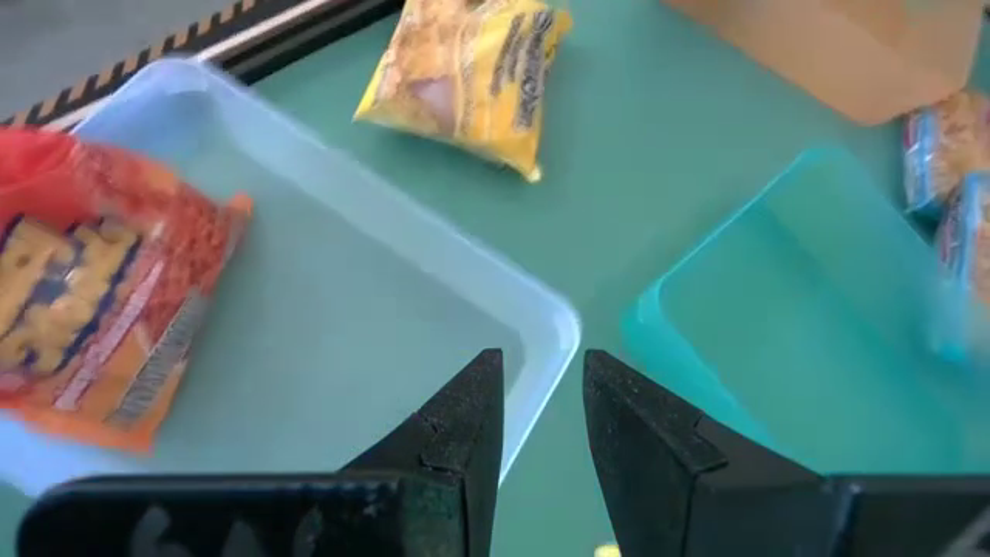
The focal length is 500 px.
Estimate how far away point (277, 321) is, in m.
0.284
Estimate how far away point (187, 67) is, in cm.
26.2
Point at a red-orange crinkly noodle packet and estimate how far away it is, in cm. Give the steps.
Location: (93, 302)
Endpoints: (34, 421), (131, 154)
Size in the image = sqrt((131 - 34)^2 + (421 - 154)^2) = 284 px
Real size ≈ 12.5 cm
Distance = focal length * real size / size in the image = 500 * 12.5 / 284 = 22.0 cm
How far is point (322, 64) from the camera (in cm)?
33.5
